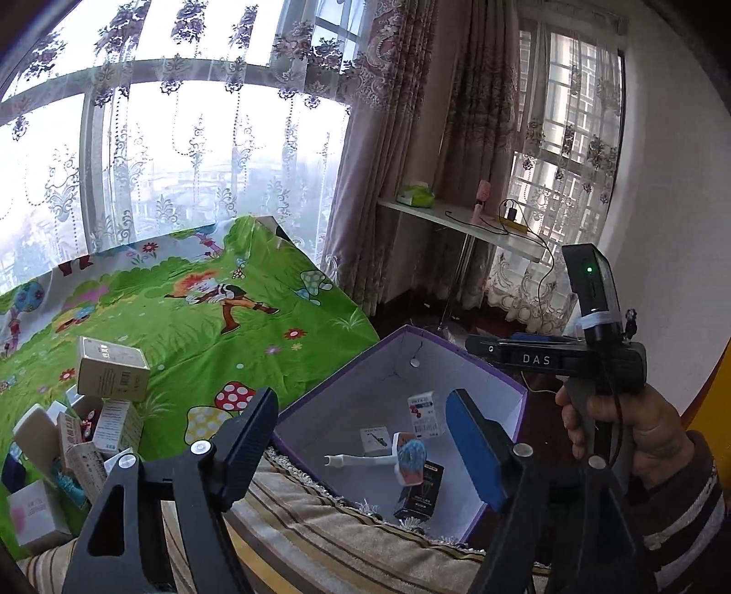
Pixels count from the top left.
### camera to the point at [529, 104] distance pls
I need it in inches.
40.6 in

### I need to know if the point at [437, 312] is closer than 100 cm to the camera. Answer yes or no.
no

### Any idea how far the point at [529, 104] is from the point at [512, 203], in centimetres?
64.7 cm

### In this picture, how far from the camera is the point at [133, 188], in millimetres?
517 mm

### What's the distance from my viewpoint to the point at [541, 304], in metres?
1.445 m

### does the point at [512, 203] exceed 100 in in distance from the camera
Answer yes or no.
no

